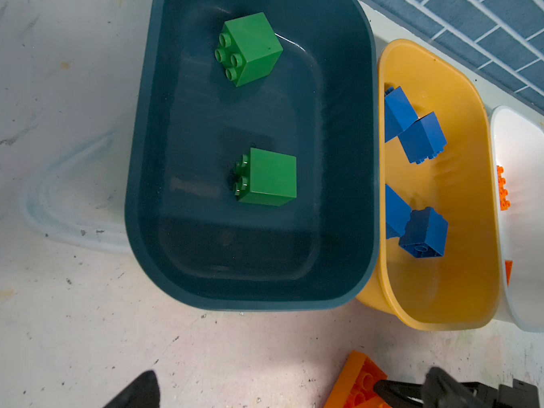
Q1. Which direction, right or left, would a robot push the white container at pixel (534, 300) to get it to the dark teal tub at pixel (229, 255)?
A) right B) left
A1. B

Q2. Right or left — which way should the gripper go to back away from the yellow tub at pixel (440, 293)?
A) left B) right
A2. A

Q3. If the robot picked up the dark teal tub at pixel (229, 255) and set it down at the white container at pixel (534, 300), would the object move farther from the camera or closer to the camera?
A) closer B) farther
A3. B

